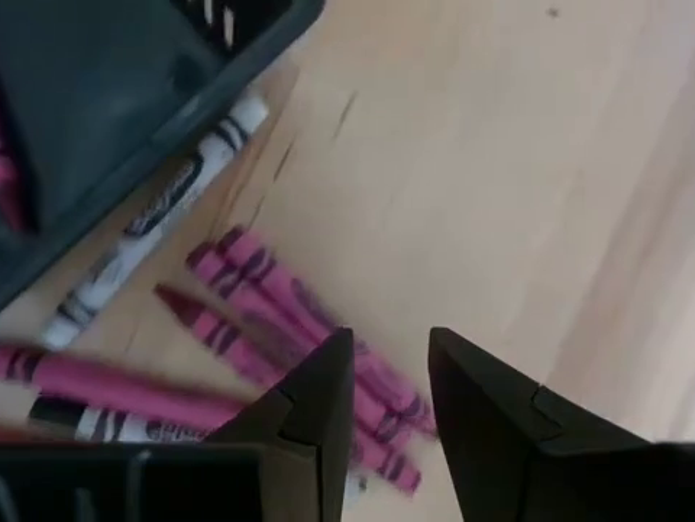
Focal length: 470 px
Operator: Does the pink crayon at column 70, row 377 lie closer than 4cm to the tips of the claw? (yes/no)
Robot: no
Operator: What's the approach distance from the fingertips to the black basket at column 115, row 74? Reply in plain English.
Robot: In the pointing direction, the distance still to close between the jaws and the black basket at column 115, row 74 is 3.8cm.
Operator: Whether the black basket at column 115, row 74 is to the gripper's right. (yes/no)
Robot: no
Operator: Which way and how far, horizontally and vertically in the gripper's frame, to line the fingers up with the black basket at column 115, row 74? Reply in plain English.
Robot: To line the gripper up with the black basket at column 115, row 74 in its own frame, it should move 7.5cm to the left and 6.0cm up.
